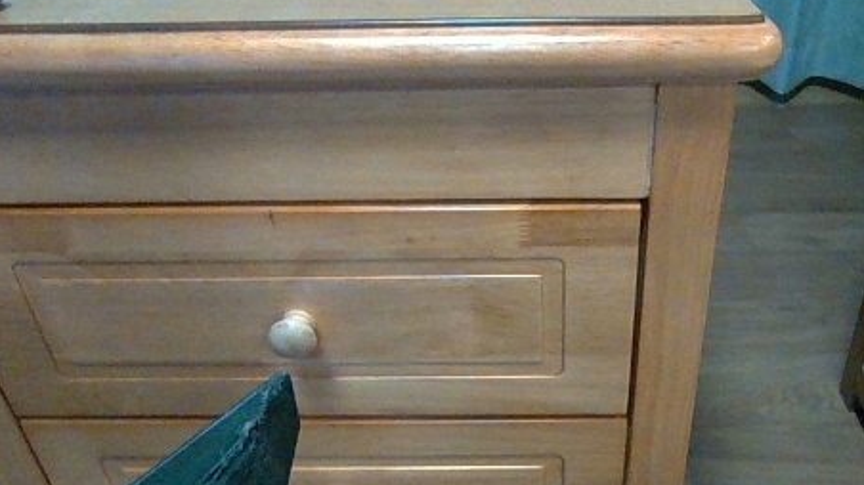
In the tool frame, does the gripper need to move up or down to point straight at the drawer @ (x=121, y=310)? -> down
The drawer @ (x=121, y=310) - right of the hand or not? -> No.
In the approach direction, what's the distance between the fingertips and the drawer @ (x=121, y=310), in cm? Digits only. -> 26.8
